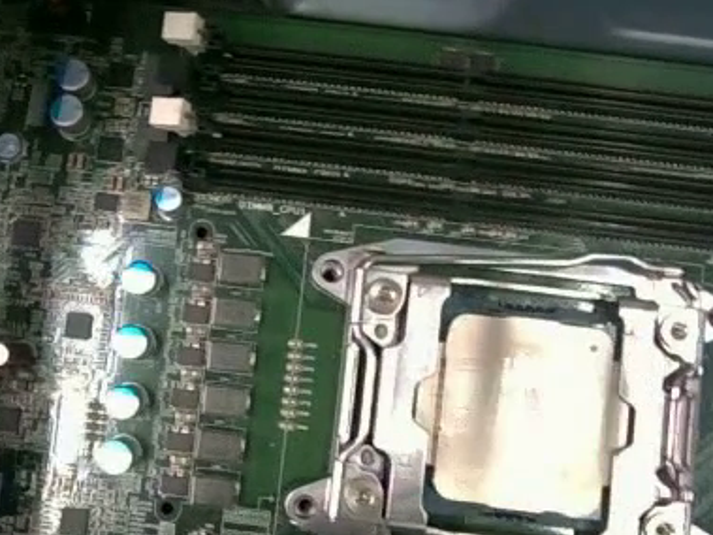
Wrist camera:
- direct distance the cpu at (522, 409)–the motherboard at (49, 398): 11.2 centimetres
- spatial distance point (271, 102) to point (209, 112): 1.7 centimetres
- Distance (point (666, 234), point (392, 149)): 7.1 centimetres
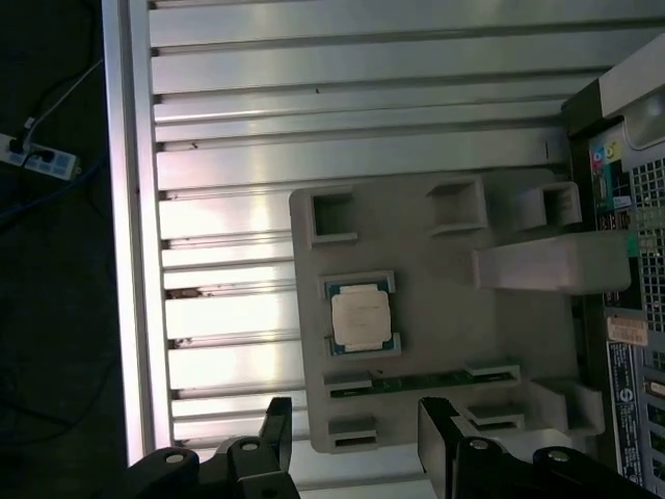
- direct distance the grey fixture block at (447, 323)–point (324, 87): 21.5 centimetres
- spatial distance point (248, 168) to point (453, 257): 17.8 centimetres
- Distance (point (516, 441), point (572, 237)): 21.3 centimetres
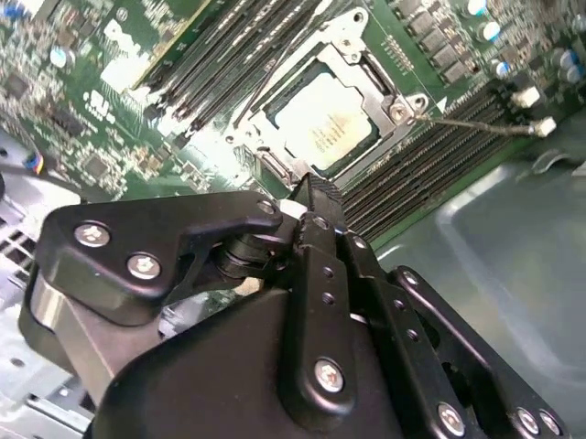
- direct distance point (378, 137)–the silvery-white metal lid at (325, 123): 3.2 centimetres
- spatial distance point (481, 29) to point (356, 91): 6.9 centimetres
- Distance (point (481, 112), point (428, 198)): 5.8 centimetres
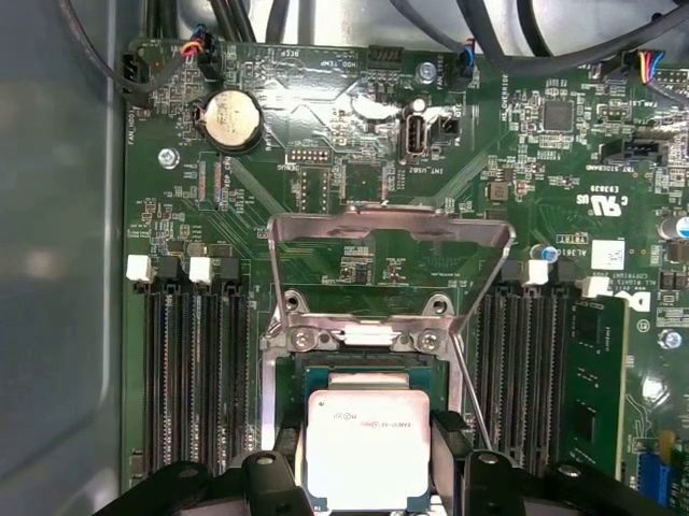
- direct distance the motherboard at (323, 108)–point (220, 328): 9.2 centimetres
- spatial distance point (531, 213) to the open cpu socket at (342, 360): 9.3 centimetres
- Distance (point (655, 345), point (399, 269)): 10.8 centimetres
